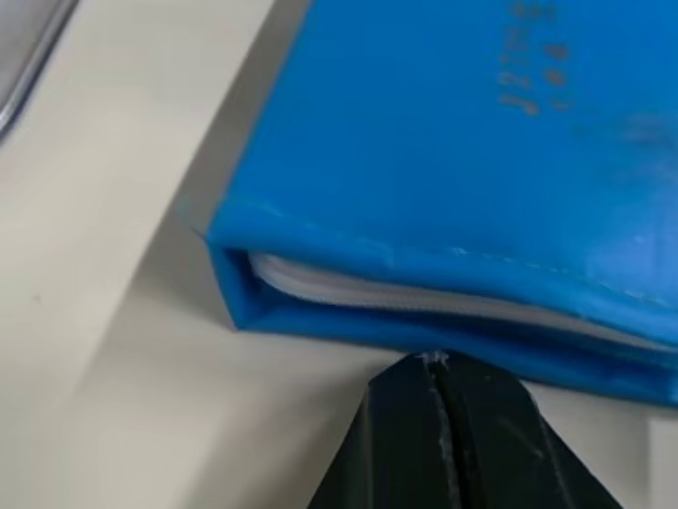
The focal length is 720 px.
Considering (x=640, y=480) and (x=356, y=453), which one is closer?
(x=356, y=453)

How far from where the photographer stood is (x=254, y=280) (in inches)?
4.01

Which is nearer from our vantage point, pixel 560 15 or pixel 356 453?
pixel 356 453

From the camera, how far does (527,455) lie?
2.67 inches

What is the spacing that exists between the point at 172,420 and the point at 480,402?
0.046m

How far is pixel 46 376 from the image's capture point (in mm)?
104

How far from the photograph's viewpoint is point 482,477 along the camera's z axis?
64 millimetres

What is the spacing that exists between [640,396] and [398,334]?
0.037m

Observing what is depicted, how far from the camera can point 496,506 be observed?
2.40 inches

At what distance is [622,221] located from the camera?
0.094 m

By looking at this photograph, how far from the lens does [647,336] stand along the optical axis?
3.34 inches

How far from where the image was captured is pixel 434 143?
3.89 inches

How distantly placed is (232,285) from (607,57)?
72 millimetres

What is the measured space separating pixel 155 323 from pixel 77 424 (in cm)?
1.9

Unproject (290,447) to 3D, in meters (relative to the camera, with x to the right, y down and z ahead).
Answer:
(-0.007, 0.026, 0.098)

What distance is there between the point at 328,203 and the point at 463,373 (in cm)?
2.6

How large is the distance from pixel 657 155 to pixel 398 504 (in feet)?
0.226

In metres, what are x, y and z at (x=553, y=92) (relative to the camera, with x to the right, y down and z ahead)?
(0.033, -0.025, 0.110)

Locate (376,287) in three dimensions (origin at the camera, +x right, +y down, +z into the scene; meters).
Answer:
(0.005, 0.004, 0.091)

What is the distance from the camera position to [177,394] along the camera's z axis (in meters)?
0.103

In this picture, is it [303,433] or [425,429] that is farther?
[303,433]
